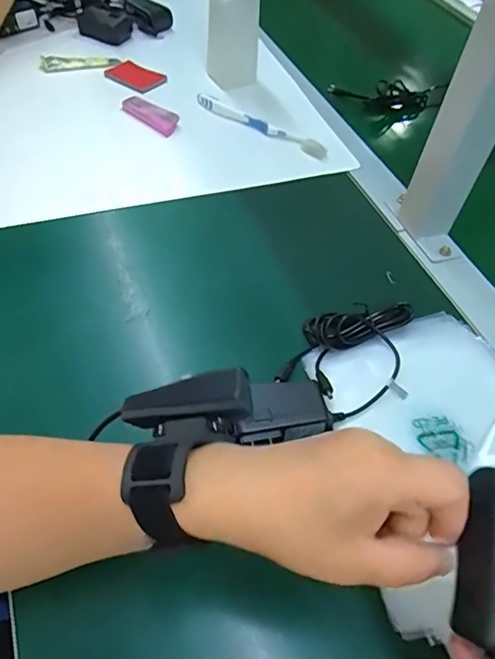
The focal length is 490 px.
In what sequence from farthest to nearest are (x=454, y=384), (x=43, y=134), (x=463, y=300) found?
(x=43, y=134) → (x=463, y=300) → (x=454, y=384)

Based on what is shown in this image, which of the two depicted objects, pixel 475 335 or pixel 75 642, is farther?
pixel 475 335

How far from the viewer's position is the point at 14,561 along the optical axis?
26.9 centimetres

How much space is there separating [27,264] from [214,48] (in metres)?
0.41

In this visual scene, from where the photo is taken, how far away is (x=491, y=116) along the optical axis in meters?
0.41

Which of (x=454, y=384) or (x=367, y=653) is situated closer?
(x=367, y=653)

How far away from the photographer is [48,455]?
27.3cm

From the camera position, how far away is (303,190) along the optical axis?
53.5cm

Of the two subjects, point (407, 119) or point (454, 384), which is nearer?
point (454, 384)

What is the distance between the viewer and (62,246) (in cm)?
45.9

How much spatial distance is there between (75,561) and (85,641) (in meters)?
0.07

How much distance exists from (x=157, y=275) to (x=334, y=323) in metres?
0.17

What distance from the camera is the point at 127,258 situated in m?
0.46

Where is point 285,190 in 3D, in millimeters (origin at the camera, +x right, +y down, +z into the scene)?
(41, -151, 534)

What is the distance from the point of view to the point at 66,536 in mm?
270

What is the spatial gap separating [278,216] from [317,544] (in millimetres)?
371

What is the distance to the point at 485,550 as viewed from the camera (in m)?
0.21

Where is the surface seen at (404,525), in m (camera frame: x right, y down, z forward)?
(0.074, 0.092, 0.230)

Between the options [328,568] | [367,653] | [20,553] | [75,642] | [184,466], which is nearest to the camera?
[328,568]

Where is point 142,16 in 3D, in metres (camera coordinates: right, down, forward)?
(-0.157, -0.468, 0.735)

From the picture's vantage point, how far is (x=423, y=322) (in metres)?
0.43

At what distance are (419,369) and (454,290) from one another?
12.1 cm

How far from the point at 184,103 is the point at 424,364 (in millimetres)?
531
